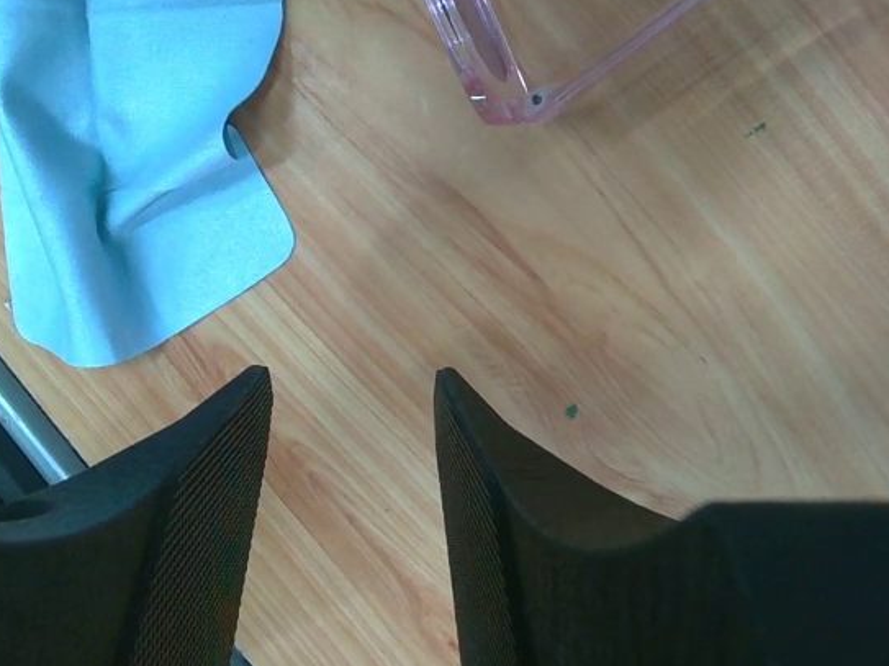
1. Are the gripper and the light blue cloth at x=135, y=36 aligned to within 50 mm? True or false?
False
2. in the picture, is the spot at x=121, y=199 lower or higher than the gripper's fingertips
The spot at x=121, y=199 is higher in the picture.
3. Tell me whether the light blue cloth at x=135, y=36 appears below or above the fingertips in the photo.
In the photo, the light blue cloth at x=135, y=36 is above the fingertips.
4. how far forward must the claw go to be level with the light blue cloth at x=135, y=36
Around 10.8 cm to go.
